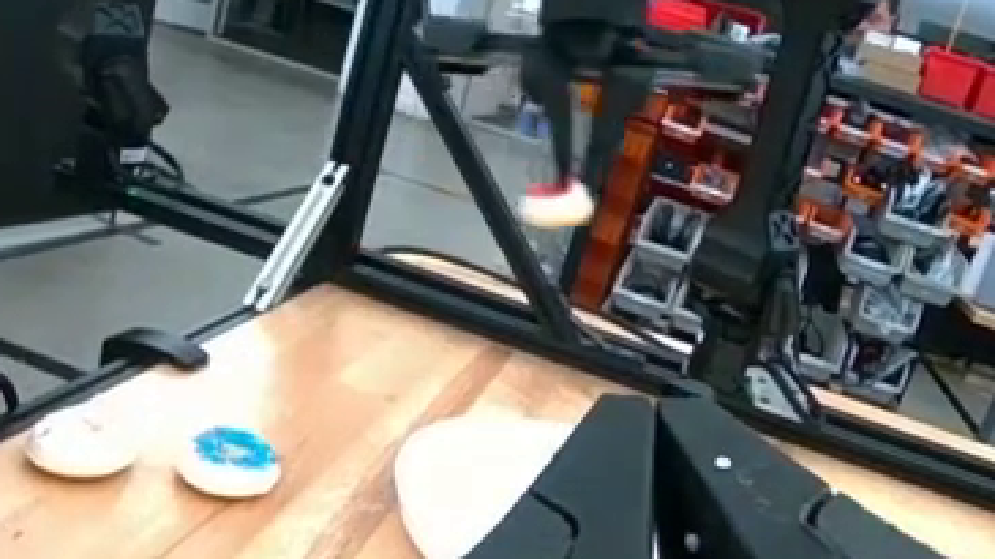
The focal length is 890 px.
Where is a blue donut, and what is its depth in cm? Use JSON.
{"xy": [227, 448], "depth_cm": 45.0}
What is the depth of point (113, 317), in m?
2.402
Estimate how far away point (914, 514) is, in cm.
65.8
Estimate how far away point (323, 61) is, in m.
4.595
